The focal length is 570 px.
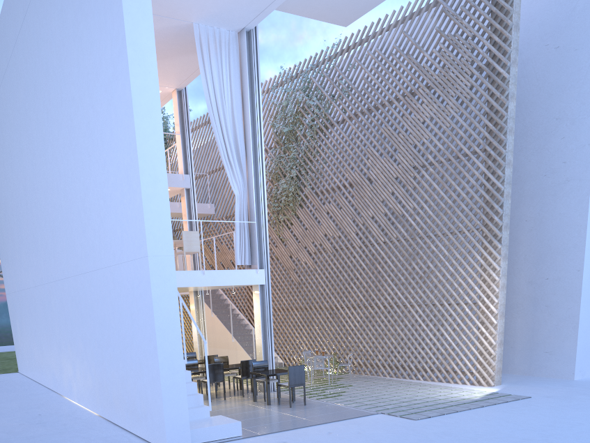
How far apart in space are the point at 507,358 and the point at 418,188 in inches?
93.4

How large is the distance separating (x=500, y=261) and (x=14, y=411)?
554cm

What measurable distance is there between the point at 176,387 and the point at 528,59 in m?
5.74

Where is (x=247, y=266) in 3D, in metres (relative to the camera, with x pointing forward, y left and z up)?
(6.86, 0.54, -0.49)

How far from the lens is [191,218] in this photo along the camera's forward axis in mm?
8414

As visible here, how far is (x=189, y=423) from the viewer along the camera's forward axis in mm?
4348

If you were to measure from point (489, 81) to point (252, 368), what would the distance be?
12.3 feet

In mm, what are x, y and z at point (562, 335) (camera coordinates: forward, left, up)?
(6762, -3109, -1251)

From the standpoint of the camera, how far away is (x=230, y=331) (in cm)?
945

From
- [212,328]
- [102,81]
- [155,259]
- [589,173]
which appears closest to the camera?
[155,259]

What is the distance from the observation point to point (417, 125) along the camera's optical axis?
7457mm

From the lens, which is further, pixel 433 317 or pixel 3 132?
pixel 3 132

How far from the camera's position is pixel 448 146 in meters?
7.17

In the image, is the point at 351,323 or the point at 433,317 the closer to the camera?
the point at 433,317

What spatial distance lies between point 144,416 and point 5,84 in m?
5.37

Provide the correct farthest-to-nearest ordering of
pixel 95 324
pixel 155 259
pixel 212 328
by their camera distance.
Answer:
pixel 212 328, pixel 95 324, pixel 155 259

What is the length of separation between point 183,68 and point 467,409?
5.22m

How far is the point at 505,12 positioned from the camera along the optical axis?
6.84 meters

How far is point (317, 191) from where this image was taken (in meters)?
8.71

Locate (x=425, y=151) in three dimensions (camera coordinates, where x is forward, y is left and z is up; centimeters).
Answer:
(733, -147, 72)

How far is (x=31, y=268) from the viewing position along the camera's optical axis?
26.0 feet

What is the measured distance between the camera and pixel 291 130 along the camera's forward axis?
925 cm

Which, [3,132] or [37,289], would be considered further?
[3,132]
